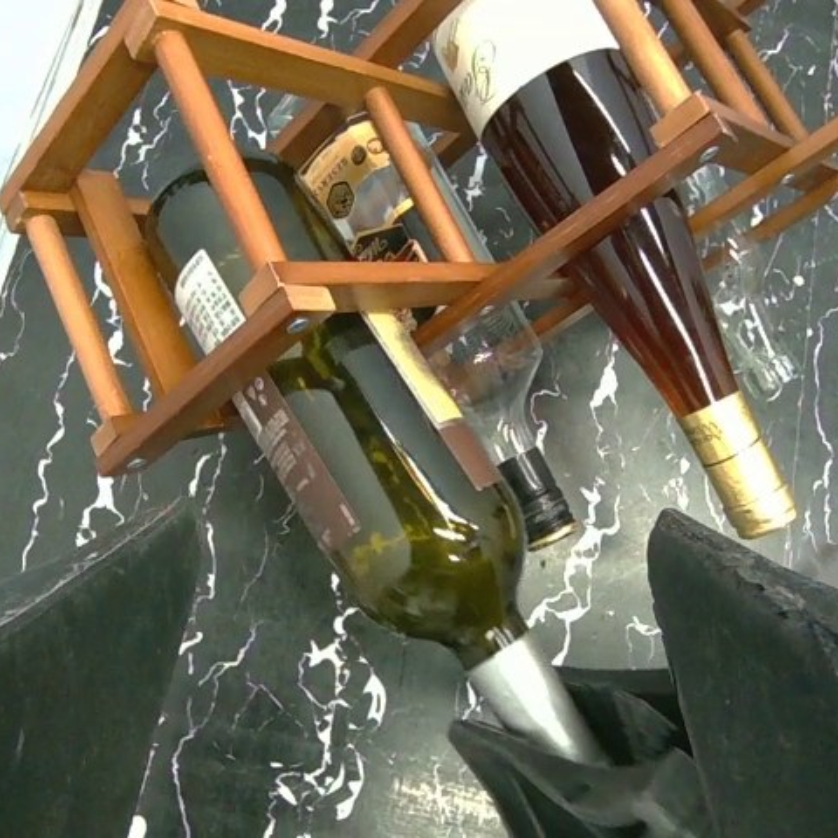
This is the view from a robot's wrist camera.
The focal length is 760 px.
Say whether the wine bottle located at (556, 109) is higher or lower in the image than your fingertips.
higher
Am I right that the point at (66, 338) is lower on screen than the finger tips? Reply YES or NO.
NO
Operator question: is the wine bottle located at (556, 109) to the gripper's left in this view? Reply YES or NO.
NO
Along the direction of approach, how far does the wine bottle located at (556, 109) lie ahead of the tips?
22.8 cm
